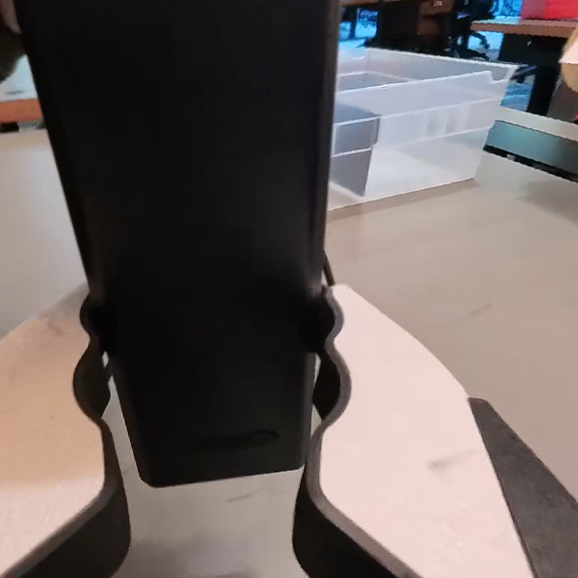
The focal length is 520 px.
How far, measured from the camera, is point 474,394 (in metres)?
0.272

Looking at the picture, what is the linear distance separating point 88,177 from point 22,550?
60mm

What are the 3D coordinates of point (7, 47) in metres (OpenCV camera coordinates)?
(-0.103, -0.087, 0.181)

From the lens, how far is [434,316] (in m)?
0.335

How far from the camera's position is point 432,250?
418 mm

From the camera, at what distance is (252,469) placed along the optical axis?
134mm

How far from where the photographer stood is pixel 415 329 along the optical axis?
32.2 centimetres

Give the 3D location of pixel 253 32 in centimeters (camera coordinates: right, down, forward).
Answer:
(-0.6, -3.9, 8.2)

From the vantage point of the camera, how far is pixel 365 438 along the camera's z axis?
8.4 centimetres

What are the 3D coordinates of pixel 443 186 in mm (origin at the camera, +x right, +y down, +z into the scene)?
(146, -97, 545)

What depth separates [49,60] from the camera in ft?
0.254

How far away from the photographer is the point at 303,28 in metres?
0.083

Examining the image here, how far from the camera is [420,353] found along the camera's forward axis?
4.17 inches
